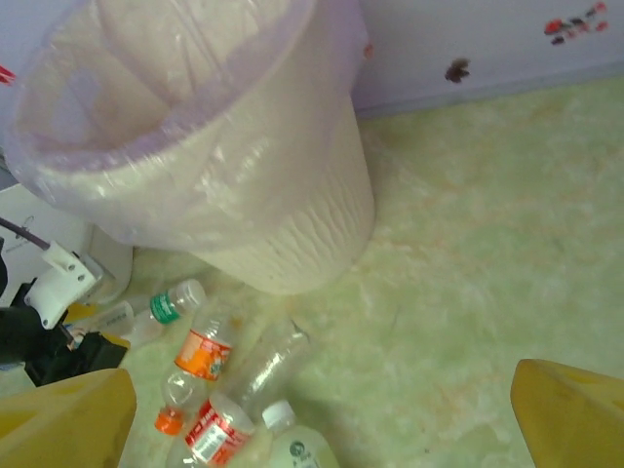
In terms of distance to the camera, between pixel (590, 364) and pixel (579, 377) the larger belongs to pixel (590, 364).
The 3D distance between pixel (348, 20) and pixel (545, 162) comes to 13 inches.
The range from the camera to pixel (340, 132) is 11 inches.
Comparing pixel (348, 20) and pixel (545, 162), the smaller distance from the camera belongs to pixel (348, 20).
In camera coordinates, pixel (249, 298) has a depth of 20 inches.
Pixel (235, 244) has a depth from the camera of 11 inches.
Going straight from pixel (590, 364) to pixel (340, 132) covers 12 inches.
